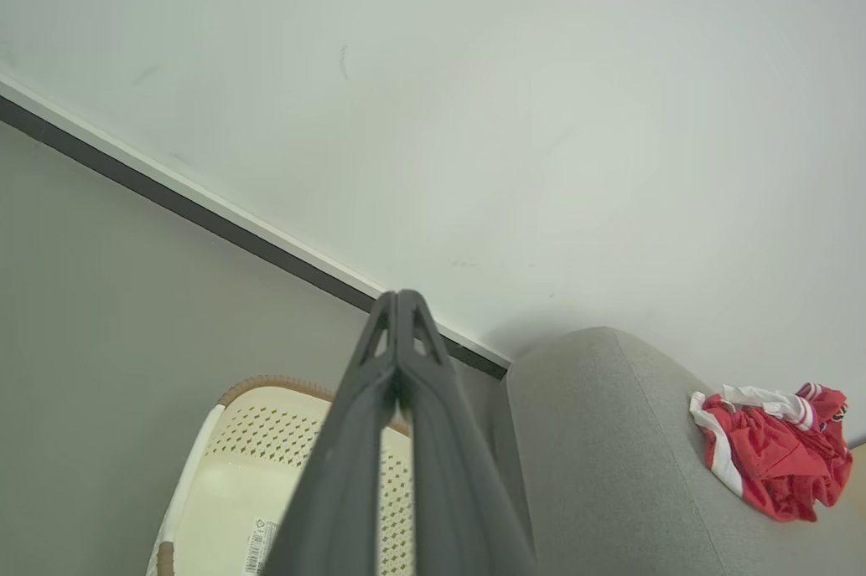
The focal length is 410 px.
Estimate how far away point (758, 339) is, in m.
0.873
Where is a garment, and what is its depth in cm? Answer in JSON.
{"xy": [778, 455], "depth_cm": 49.4}
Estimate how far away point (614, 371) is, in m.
0.625
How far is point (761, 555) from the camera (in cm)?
44.1
